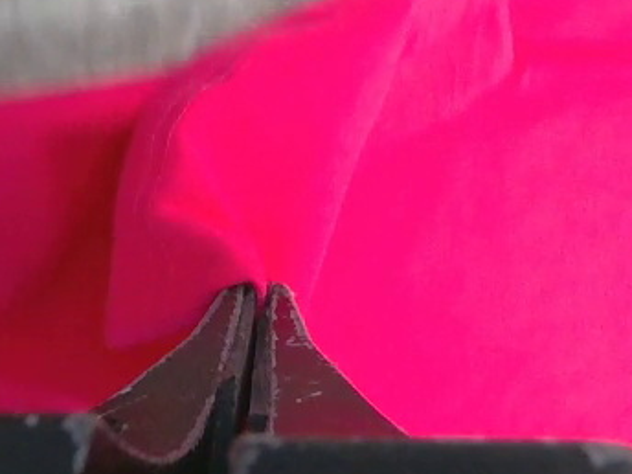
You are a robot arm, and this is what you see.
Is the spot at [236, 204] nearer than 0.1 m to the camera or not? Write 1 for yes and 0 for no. 0
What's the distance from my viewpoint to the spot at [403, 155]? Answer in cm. 27.1 cm
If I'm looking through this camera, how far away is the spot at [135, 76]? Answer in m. 0.212 m
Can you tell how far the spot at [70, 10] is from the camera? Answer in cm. 19.9 cm
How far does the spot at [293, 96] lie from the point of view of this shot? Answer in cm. 21.9 cm
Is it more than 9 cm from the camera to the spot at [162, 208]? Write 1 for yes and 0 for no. 1
